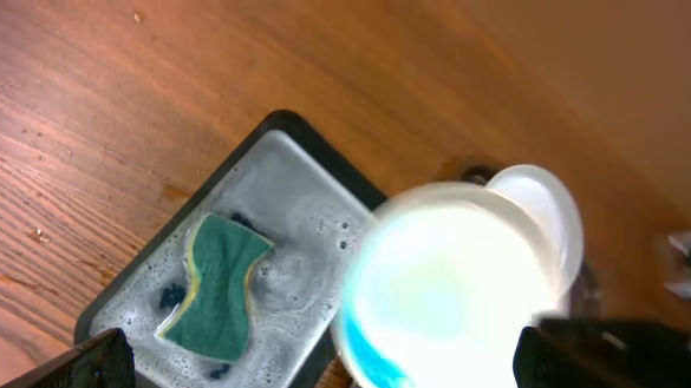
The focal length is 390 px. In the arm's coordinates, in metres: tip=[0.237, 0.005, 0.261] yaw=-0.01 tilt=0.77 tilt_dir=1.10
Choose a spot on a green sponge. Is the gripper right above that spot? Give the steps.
Green sponge: pixel (207, 328)
Spot straight below the gripper: (201, 309)
Offset right in the image ≈ 0.006 m
Offset up in the image ≈ -0.016 m
Image right, in the arm's axes = (cos(yaw), sin(yaw)) = (cos(-0.01), sin(-0.01)) = (1.000, -0.010)
Image up, in the arm's axes = (-sin(yaw), cos(yaw)) = (0.010, 1.000)
Move = offset right · image right + offset up · image up = 0.006 · (1.000, -0.010) + (-0.016) · (0.010, 1.000) = (0.006, -0.016) m
Target = tip + move = (0.237, 0.005) + (0.006, -0.016) = (0.243, -0.011) m
Length of the move = √(0.006² + (-0.016)²) = 0.017 m
Lined up (within 0.02 m)? 0.017 < 0.02, so yes
